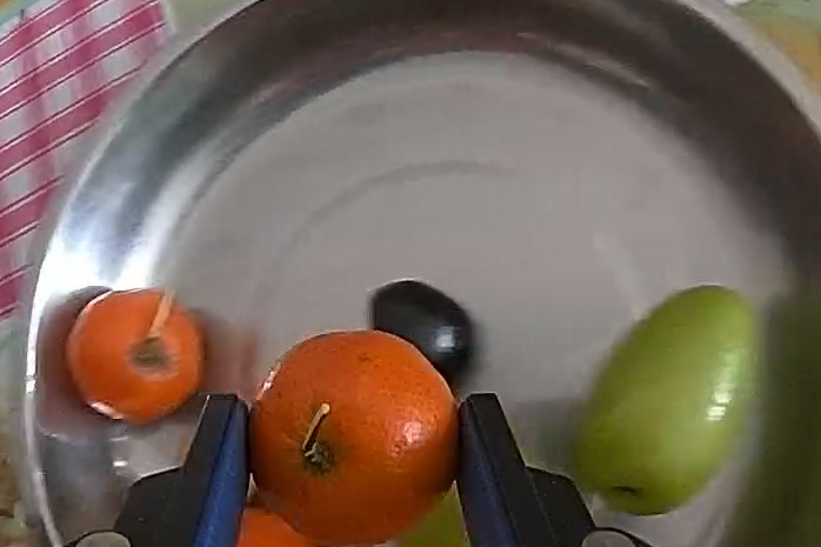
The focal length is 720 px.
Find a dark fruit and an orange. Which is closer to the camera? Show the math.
Dark fruit: at (409, 311), depth ≈ 17.5 cm
Orange: at (351, 421), depth ≈ 11.3 cm
Comparison: 11.3 < 17.5
Closer to the camera: orange
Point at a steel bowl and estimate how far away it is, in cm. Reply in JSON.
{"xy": [534, 125], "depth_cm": 20.2}
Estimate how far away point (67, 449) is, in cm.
18.9
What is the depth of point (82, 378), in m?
0.19
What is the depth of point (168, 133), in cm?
21.4
